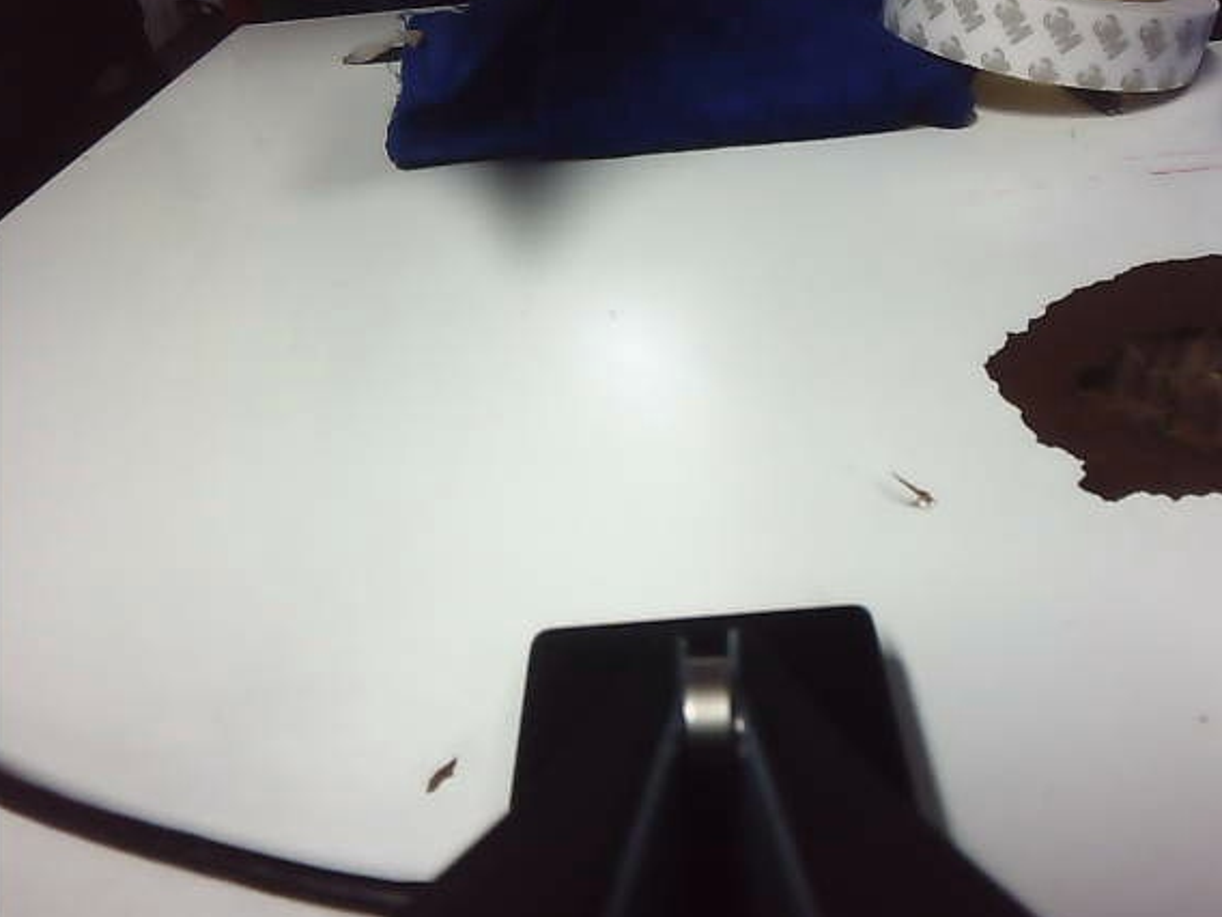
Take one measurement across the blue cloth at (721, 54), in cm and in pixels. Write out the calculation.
Actual span ≈ 18.3 cm
Edge pixels: (403, 72), (905, 44)
Span in pixels = √((905 - 403)² + (72 - 44)²) = 503 px
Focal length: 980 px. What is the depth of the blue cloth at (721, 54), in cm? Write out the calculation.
Depth = focal length × actual span / span in pixels = 980 × 18.3 / 503 = 35.7 cm
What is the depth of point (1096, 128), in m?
0.308
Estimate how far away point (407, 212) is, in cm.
29.1
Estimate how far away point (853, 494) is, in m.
0.191
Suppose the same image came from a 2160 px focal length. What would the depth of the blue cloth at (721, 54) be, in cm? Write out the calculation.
Depth = focal length × actual span / span in pixels = 2160 × 18.3 / 503 = 78.6 cm
